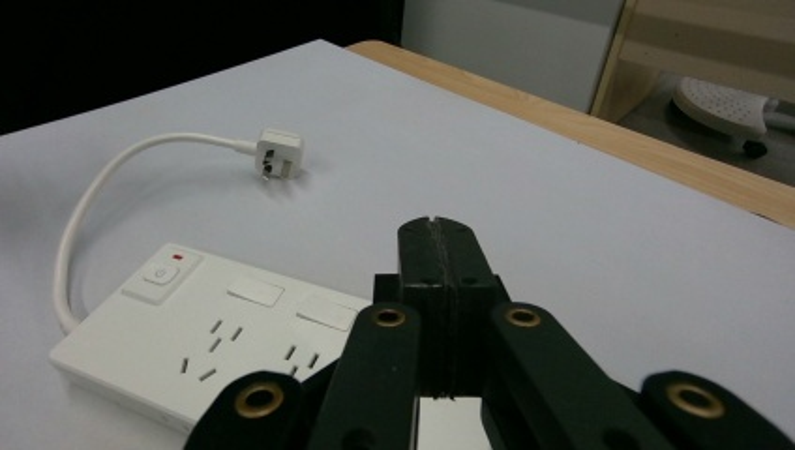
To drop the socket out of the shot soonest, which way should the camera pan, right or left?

right

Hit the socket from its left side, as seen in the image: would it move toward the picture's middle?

yes

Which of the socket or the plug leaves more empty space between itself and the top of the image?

the socket

